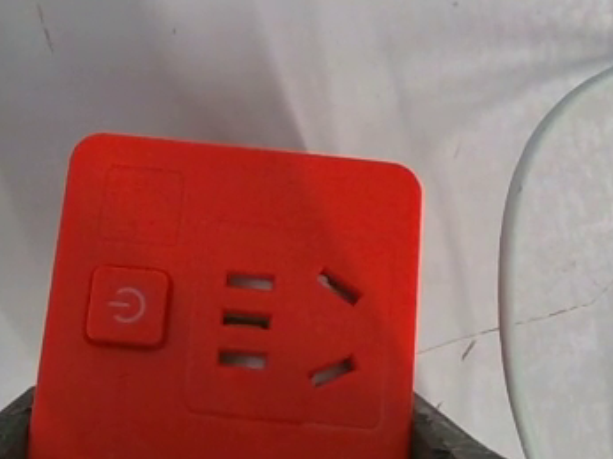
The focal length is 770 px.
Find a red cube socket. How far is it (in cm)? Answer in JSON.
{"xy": [222, 401], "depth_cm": 11.7}
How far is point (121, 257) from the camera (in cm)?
12.2
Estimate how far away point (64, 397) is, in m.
0.118
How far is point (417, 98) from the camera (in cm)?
16.7
